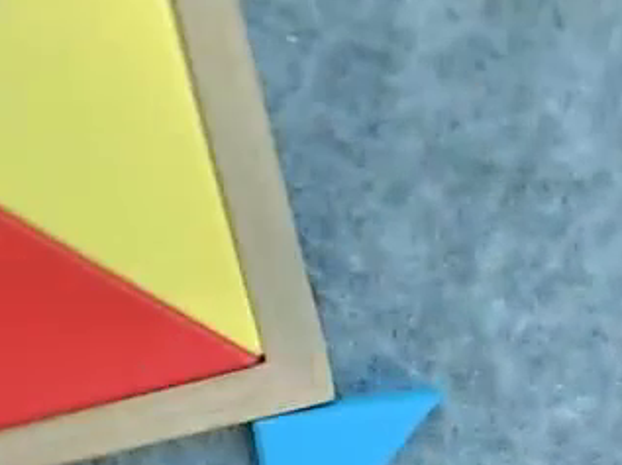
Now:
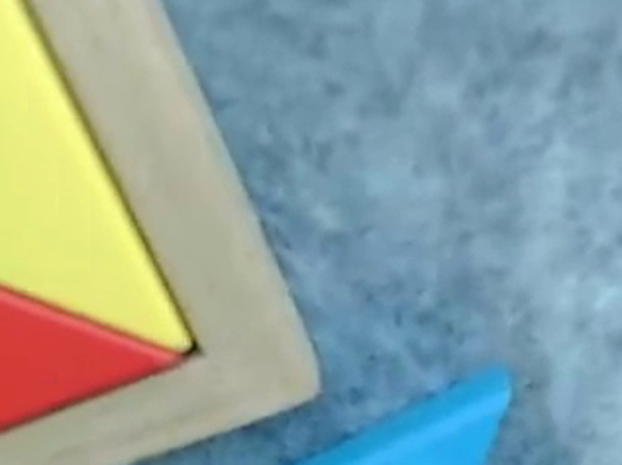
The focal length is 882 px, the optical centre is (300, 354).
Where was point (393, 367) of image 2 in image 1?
[388, 366]
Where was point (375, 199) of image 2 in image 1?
[388, 254]
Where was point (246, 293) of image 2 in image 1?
[305, 296]
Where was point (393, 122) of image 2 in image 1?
[402, 208]
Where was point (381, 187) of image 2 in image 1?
[392, 247]
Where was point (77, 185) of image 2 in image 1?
[214, 220]
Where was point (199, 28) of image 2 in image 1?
[293, 144]
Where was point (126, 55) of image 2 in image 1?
[254, 150]
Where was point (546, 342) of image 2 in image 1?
[491, 358]
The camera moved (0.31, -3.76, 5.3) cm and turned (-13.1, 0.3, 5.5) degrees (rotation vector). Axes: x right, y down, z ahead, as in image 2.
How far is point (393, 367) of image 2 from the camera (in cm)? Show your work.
Match in image 1: (388, 366)
Lens distortion: small
Without the rotation = (388, 366) rotated by (13.1, -0.3, -5.5) degrees = (376, 153)
Disparity in y = 153 - 367 = -214 px
Pixels from centre = 153 - 354 = -201 px
Depth = (focal length * move down - pixels from centre * move ahead) / disparity = (882 * (-3.76) - (-201) * 5.3) / (-214) = (-3316.32 - (-1065.3)) / (-214) = -2251.02 / (-214) = 10.5 cm
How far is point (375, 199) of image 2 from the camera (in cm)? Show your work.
Match in image 1: (388, 254)
Lens distortion: small
Without the rotation = (388, 254) rotated by (13.1, -0.3, -5.5) degrees = (367, 32)
Disparity in y = 32 - 199 = -167 px
Pixels from centre = 32 - 354 = -322 px
Depth = (focal length * move down - pixels from centre * move ahead) / disparity = (882 * (-3.76) - (-322) * 5.3) / (-167) = (-3316.32 - (-1706.6)) / (-167) = -1609.72 / (-167) = 9.6 cm
